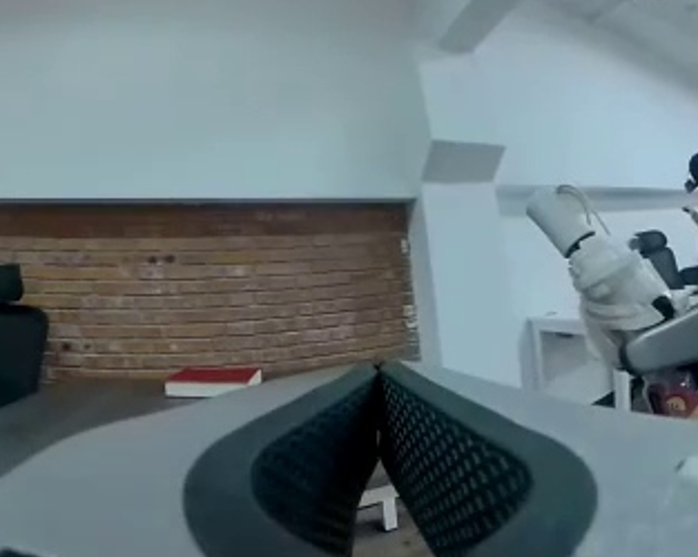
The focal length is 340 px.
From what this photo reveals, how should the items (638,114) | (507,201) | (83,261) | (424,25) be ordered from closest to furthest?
(83,261), (424,25), (507,201), (638,114)

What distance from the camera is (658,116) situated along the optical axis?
2192mm

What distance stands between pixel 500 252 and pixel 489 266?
98 mm

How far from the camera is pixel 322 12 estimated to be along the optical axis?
55.55 inches

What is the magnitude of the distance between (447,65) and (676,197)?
274.7 centimetres

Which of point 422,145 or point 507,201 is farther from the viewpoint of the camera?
point 507,201

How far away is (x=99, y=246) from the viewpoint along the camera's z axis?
1.30m

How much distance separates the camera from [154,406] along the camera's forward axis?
0.94 meters

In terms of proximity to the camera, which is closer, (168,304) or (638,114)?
(168,304)

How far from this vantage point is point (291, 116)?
1366mm

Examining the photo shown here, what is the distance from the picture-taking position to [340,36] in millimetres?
1429

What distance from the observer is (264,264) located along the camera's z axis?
147.8 centimetres

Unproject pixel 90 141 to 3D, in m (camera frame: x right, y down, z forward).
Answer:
(-1.097, -0.504, 1.160)

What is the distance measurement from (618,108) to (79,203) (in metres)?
3.64

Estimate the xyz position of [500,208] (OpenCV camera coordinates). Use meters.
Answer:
(0.835, -0.363, 1.717)

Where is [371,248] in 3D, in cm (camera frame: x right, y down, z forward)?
(10.4, -14.0, 160.0)

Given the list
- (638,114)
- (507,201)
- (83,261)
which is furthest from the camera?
(638,114)

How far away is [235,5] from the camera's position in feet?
4.27

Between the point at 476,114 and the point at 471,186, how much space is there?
1.149 feet

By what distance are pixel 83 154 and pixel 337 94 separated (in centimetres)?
115.2

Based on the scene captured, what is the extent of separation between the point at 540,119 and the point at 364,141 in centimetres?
123.7

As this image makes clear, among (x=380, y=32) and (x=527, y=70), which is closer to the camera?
(x=380, y=32)

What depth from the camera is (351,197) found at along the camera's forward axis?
4.698 feet
